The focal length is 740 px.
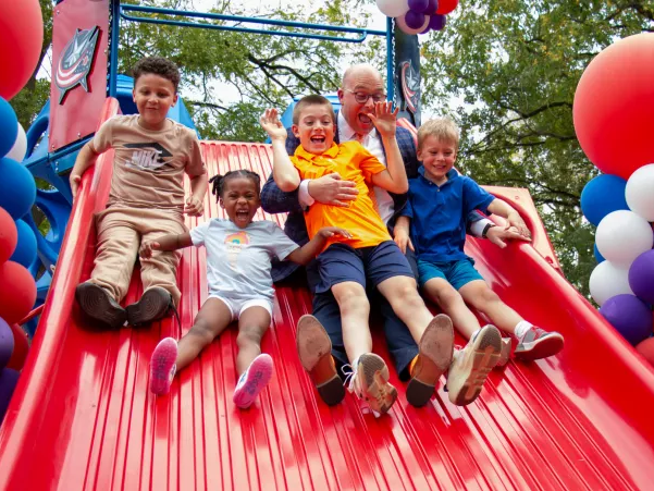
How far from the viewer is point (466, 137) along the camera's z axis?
12449mm

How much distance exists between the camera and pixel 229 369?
9.56 ft

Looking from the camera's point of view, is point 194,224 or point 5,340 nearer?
point 5,340

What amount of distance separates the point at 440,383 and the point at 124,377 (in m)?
1.23

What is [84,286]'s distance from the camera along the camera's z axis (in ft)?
9.91

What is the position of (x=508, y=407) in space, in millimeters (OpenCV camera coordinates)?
(697, 622, 2830)

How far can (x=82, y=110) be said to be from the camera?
5339 mm

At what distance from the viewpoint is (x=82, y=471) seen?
230 cm

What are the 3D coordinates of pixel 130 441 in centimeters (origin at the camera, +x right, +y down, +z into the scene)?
(-66, 66, 246)

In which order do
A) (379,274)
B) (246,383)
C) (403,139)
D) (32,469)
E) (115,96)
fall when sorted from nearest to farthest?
(32,469) → (246,383) → (379,274) → (403,139) → (115,96)

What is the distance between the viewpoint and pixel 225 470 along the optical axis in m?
2.37

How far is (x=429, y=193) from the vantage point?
373cm

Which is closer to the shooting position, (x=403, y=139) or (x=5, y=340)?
(x=5, y=340)

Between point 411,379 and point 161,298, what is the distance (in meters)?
1.12

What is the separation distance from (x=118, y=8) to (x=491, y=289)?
3451mm

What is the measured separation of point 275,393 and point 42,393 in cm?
84

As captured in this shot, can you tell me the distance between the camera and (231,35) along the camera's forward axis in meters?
13.3

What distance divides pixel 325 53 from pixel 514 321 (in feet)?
38.1

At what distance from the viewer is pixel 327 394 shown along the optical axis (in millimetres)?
2686

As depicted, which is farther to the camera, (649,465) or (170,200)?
(170,200)

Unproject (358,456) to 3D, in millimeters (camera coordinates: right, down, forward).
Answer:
(107, 715, 2490)

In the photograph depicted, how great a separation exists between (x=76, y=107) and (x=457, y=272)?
3.34m

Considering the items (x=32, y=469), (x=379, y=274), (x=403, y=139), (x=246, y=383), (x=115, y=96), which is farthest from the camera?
(x=115, y=96)
